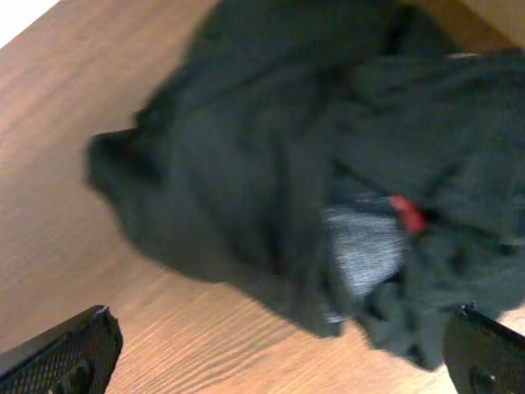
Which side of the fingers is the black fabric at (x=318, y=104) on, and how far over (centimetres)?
About 2.0 cm right.
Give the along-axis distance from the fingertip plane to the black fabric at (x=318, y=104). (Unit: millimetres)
Around 120 mm forward.
